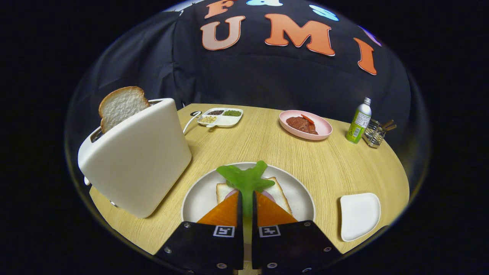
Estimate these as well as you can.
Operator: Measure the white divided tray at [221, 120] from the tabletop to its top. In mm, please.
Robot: around 25 millimetres
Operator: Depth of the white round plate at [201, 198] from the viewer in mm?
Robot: around 174 millimetres
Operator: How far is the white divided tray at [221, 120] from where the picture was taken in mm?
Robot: around 432 millimetres
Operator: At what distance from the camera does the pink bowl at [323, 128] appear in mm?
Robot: around 420 millimetres
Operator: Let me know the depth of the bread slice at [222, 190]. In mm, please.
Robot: around 181 millimetres
